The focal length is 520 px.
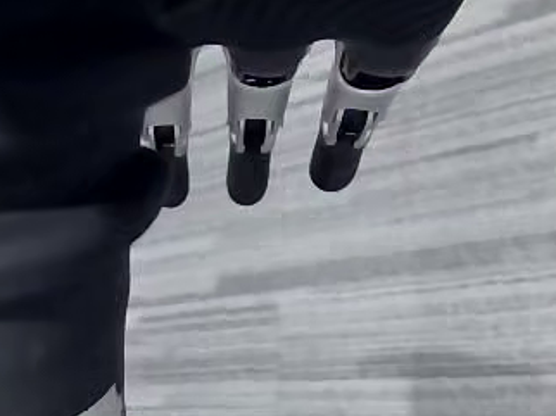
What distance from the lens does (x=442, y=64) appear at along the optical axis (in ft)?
2.475

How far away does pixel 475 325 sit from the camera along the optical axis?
23.30 inches

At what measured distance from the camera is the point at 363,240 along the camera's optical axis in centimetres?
66.8

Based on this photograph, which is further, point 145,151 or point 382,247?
point 382,247

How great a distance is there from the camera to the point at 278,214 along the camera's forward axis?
722 mm

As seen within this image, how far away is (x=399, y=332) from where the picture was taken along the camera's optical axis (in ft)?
1.988

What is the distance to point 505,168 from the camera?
0.664m

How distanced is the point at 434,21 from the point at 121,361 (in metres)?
0.076

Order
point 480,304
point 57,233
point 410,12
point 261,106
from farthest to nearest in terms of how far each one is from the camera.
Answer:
point 480,304 → point 261,106 → point 410,12 → point 57,233

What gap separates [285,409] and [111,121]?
0.596 m

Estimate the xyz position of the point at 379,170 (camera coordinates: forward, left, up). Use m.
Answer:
(0.709, -0.123, 0.045)

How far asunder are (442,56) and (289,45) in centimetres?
71.5

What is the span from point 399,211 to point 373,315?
0.133 meters

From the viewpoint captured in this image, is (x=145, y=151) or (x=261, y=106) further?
(x=261, y=106)

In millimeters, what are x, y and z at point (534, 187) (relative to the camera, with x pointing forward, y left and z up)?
(645, -277, 18)

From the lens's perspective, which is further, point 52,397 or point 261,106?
point 261,106

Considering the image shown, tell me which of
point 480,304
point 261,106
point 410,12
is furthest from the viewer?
point 480,304

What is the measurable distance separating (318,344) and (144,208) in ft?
1.924

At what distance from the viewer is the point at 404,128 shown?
726mm

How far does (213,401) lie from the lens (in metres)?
0.626

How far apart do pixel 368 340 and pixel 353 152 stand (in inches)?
18.64

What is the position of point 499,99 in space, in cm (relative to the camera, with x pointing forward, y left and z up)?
(70.6, -25.7, 12.3)

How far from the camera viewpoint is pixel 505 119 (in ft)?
2.269
